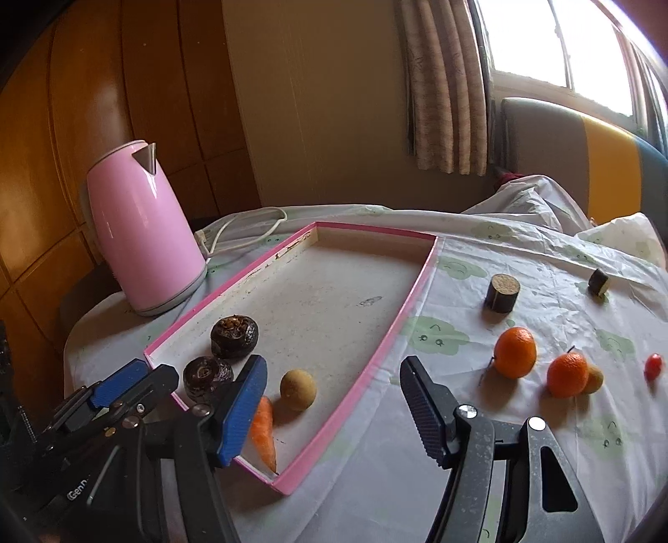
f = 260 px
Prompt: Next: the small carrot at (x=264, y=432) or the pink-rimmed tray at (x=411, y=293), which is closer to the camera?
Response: the small carrot

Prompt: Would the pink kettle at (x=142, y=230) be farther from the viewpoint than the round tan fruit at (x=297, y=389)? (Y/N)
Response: Y

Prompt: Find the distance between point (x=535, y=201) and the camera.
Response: 49 cm

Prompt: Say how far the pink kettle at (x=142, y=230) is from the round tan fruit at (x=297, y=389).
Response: 28 cm

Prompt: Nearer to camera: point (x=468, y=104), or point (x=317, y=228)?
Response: point (x=317, y=228)

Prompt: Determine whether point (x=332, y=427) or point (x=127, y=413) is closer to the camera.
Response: point (x=127, y=413)

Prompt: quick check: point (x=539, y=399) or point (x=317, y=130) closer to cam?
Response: point (x=539, y=399)

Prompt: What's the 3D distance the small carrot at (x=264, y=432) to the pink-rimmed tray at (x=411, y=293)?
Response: 16 cm

